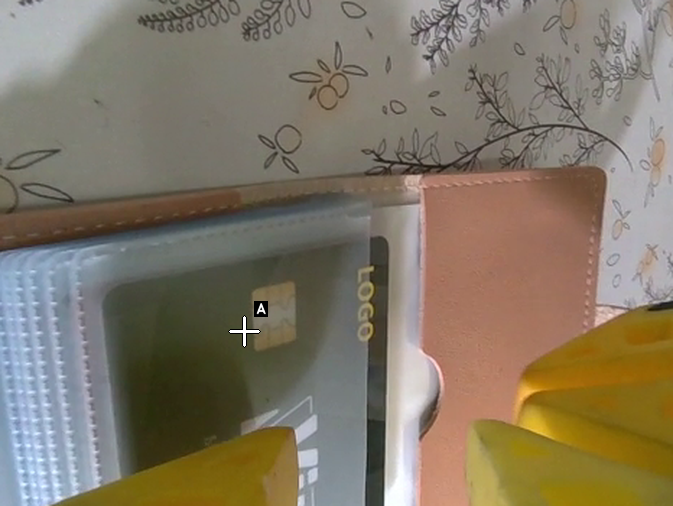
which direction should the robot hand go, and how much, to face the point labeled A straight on Move 2.3 cm to the left and 1.9 cm up.
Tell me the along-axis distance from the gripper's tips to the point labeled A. 0.8 cm forward.
